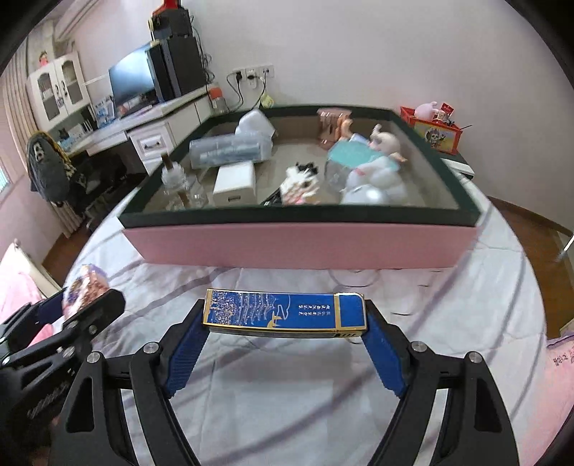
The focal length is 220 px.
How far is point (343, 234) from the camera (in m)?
0.131
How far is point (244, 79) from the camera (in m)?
1.021
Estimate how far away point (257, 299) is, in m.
0.100
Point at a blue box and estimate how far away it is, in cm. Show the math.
Pixel: (285, 314)
Endpoints: (284, 337), (285, 292)
Span in the image = sqrt((285 - 284)^2 + (337 - 292)^2) = 45 px
True span: about 2.1 cm
Distance from the camera = focal length * true span / span in the image = 220 * 2.1 / 45 = 10.3 cm
